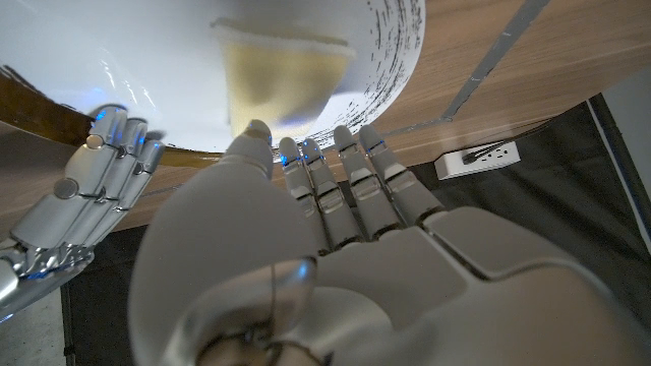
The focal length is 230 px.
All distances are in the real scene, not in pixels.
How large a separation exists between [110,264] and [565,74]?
1.161 metres

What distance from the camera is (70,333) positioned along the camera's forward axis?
30.20 inches

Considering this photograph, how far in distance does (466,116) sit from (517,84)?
0.066m

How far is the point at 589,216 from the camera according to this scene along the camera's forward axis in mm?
476

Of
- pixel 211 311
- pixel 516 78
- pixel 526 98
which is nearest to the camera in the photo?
pixel 211 311

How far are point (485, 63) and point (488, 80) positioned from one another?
39 mm

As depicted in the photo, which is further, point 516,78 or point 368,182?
point 516,78

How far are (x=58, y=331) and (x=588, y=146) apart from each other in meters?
1.588

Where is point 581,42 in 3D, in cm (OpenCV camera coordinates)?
(22.5, -11.7, 19.6)

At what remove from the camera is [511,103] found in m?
0.298

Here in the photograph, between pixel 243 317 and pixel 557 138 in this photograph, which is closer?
pixel 243 317

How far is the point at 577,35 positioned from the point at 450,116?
0.411ft

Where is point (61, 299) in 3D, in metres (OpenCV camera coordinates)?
(-0.894, 0.351, 0.780)

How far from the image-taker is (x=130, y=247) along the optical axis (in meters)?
0.751

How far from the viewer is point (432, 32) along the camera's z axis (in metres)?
0.153

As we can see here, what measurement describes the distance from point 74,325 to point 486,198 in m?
1.315

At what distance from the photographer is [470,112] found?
300 mm

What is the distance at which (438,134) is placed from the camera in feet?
1.218

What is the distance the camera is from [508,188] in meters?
0.526

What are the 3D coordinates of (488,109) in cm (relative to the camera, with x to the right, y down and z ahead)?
(22.7, -9.9, 30.5)

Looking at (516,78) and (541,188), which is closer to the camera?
(516,78)

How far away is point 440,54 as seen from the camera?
177 mm

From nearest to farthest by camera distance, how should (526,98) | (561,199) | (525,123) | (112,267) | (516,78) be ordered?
(516,78)
(526,98)
(525,123)
(561,199)
(112,267)
